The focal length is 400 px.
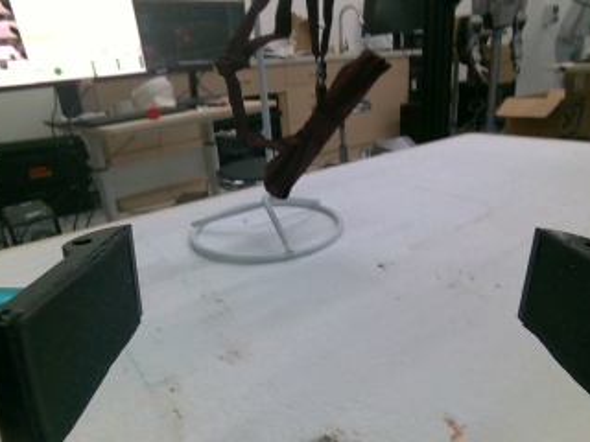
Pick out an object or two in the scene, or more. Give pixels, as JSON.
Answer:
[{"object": "bow tie", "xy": [318, 126]}]

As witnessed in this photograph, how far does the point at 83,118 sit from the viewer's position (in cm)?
154.5

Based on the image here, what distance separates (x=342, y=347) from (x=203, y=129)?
6.477 ft

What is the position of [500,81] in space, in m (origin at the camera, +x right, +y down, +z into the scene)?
(1.820, -1.233, 3.550)

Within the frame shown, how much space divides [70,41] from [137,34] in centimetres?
26.9

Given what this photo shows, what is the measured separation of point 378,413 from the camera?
167 mm

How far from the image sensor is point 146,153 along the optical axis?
242.8cm

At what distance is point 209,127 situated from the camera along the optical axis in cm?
202.6

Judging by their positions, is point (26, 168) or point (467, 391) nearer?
point (467, 391)

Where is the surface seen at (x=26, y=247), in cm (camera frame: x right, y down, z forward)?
(-24.9, 2.5, 36.6)

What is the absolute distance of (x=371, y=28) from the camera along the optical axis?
138.87 inches

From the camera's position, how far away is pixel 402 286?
25.9 centimetres

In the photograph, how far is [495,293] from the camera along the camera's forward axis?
0.795 ft

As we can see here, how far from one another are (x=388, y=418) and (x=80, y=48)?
1.74 m

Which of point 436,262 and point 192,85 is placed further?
point 192,85

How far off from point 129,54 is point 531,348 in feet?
5.92

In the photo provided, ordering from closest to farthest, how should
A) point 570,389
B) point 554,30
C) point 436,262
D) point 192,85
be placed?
1. point 570,389
2. point 436,262
3. point 192,85
4. point 554,30

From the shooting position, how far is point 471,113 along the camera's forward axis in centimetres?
369.8
